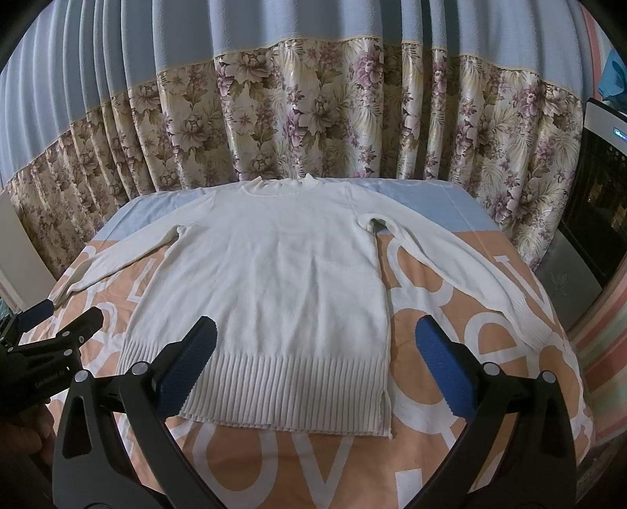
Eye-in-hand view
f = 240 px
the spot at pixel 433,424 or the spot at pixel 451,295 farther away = The spot at pixel 451,295
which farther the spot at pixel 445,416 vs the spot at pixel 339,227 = The spot at pixel 339,227
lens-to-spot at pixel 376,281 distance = 31.9 centimeters
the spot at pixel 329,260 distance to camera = 36.5 centimeters
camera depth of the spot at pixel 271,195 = 53.7 centimeters
